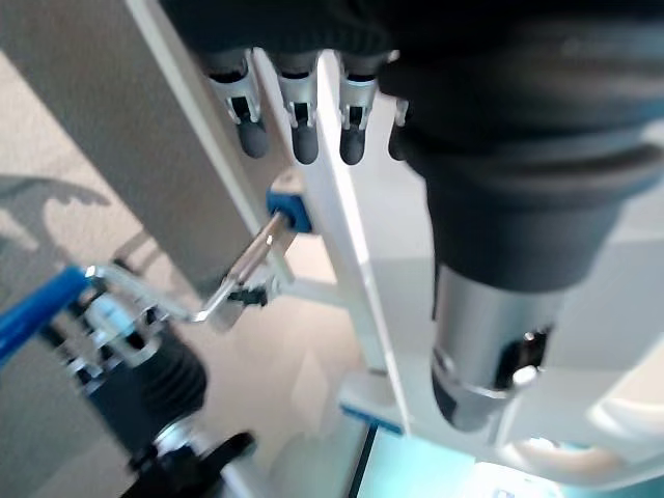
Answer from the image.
Query: Which lies at the greater depth: the surface at (x=328, y=45) or the surface at (x=449, y=341)?
Result: the surface at (x=449, y=341)
Query: From where this photo was taken, how far away is the surface at (x=598, y=243)?
Result: ~6.6 cm
Query: What's the depth of the surface at (x=346, y=144) in this frame?
Result: ~17.5 cm
Query: The surface at (x=48, y=457) is how far from the camera?
Result: ~53.7 cm
Query: Am I right that the surface at (x=139, y=210) is closer to the camera than the surface at (x=222, y=92), or not? Answer yes or no.
Result: no
Query: Estimate, in the real 3D scene, the distance from the surface at (x=449, y=341) to the surface at (x=222, y=92).
Result: ~11.9 cm
Query: Next, the distance between the surface at (x=598, y=243) and the surface at (x=48, y=457).
Result: ~78.8 cm
